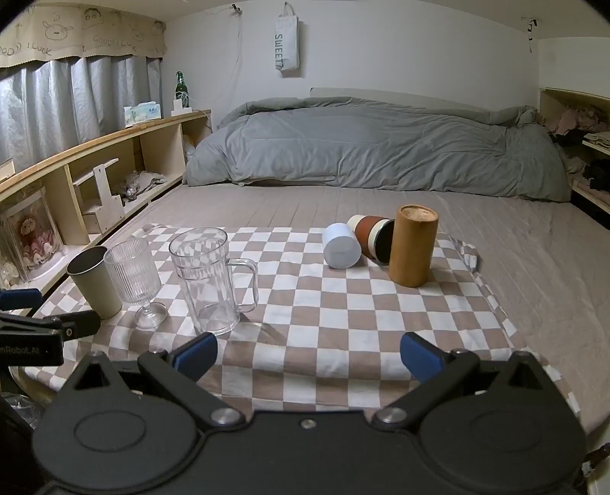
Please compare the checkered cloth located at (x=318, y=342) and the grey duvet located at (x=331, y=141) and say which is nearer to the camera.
checkered cloth
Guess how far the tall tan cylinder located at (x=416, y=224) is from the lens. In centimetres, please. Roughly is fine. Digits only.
39
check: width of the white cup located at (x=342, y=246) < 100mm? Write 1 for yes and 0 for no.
1
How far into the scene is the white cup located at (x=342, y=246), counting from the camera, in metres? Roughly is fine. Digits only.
0.47
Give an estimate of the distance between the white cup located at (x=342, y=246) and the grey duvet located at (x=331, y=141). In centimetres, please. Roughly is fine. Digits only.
79
